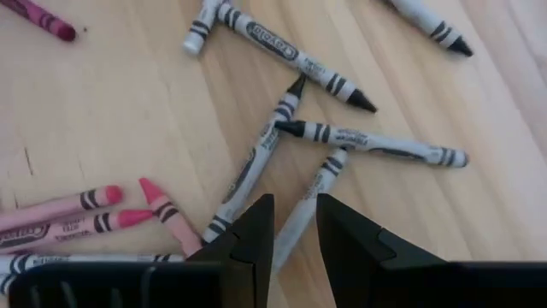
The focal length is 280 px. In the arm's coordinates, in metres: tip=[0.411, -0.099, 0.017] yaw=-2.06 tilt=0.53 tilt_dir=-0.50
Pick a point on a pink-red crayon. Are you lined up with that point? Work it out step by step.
Pink-red crayon: pixel (105, 196)
Going straight down, the gripper lands at: (294, 202)
Gap right in the image ~ -0.085 m
Gap up in the image ~ 0.002 m
Image right, in the arm's axes = (cos(yaw), sin(yaw)) = (cos(-2.06), sin(-2.06)) = (-0.470, -0.883)
Image up, in the arm's axes = (-sin(yaw), cos(yaw)) = (0.883, -0.470)
Move = gap right * image right + gap up * image up = -0.085 * (-0.470, -0.883) + 0.002 * (0.883, -0.470) = (0.042, 0.074) m
Target = tip + move = (0.411, -0.099) + (0.042, 0.074) = (0.453, -0.025) m
Distance to move = sqrt(0.042**2 + 0.074**2) = 0.085 m
Lined up (within 0.02 m)? 0.085 >= 0.02, so no
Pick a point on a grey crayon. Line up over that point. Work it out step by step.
Grey crayon: pixel (432, 26)
Going straight down, the gripper lands at: (294, 202)
Gap right in the image ~ 0.070 m
Gap up in the image ~ 0.088 m
Image right, in the arm's axes = (cos(yaw), sin(yaw)) = (cos(-2.06), sin(-2.06)) = (-0.470, -0.883)
Image up, in the arm's axes = (-sin(yaw), cos(yaw)) = (0.883, -0.470)
Move = gap right * image right + gap up * image up = 0.070 * (-0.470, -0.883) + 0.088 * (0.883, -0.470) = (0.045, -0.103) m
Target = tip + move = (0.411, -0.099) + (0.045, -0.103) = (0.456, -0.202) m
Distance to move = sqrt(0.045**2 + (-0.103)**2) = 0.112 m
Lined up before moving (within 0.02 m)? 0.112 >= 0.02, so no
